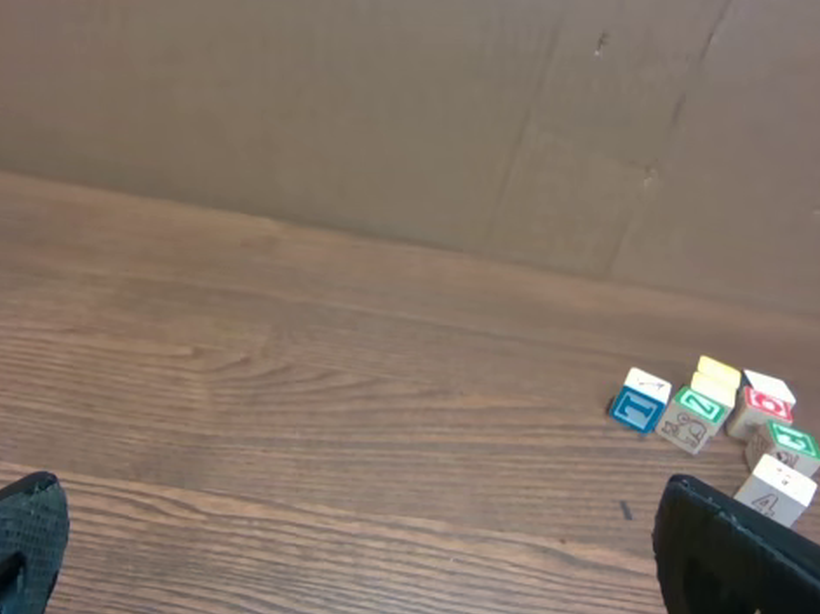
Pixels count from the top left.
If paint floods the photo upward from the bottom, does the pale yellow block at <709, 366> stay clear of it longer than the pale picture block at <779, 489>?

yes

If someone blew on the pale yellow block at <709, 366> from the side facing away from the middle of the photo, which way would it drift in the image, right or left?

left

